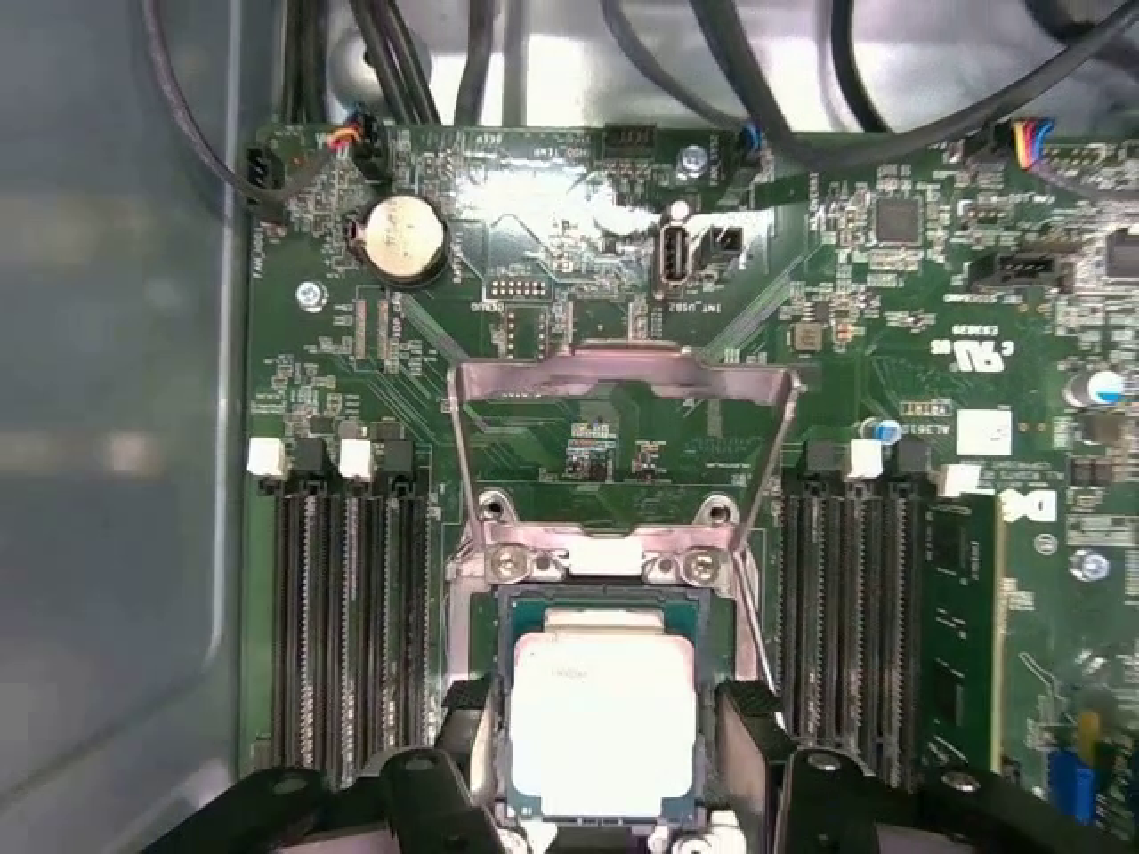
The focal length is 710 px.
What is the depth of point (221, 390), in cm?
17.0
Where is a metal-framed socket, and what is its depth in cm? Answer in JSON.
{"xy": [614, 559], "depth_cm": 17.0}
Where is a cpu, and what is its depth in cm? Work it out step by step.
Position in the image: (604, 721)
Endpoints: (509, 725), (696, 725)
Size in the image = 696 - 509 = 187 px
Actual size: about 4.3 cm
Distance = focal length * actual size / size in the image = 710 * 4.3 / 187 = 16.3 cm
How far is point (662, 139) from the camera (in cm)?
17.8
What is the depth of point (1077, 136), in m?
0.189
